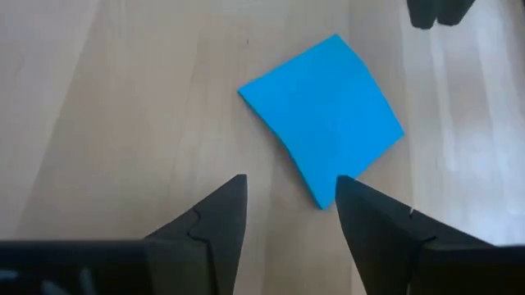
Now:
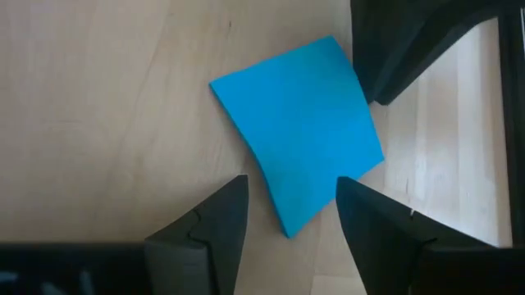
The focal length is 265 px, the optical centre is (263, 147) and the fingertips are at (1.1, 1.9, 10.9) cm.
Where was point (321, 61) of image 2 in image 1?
[331, 58]
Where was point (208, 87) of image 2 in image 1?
[237, 94]
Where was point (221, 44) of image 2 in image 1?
[242, 58]
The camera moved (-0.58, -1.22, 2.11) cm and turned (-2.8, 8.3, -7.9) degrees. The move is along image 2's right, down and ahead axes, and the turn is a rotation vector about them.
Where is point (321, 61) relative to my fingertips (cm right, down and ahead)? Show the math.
Match in image 1: (331, 58)
Lens distortion: small, but the parallax is too slight for a reliable depth
Estimated depth ≈ 14.0 cm
Right of the camera = (x - centre x) * depth / focal length = (321 - 263) * 14.0 / 265 = 3.1 cm
Down from the camera = (y - centre y) * depth / focal length = (61 - 147) * 14.0 / 265 = -4.5 cm
From the fingertips = (right, down, depth) - fingertips = (3.1, -4.5, 14.0) - (1.1, 1.9, 10.9) = (2.0, -6.4, 3.1) cm
Is that point where the fingertips would close? no
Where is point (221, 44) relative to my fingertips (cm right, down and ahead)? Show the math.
Match in image 1: (242, 58)
Lens distortion: small
Corrected for the turn = (242, 58) rotated by (2.8, -8.3, 7.9) degrees = (216, 37)
Shift in y = 37 - 44 = -7 px, too small to triangulate
Estimated depth ≈ 11.2 cm
Right of the camera = (x - centre x) * depth / focal length = (221 - 263) * 11.2 / 265 = -1.8 cm
Down from the camera = (y - centre y) * depth / focal length = (44 - 147) * 11.2 / 265 = -4.4 cm
From the fingertips = (right, down, depth) - fingertips = (-1.8, -4.4, 11.2) - (1.1, 1.9, 10.9) = (-2.9, -6.3, 0.3) cm
Is that point where the fingertips would close? no
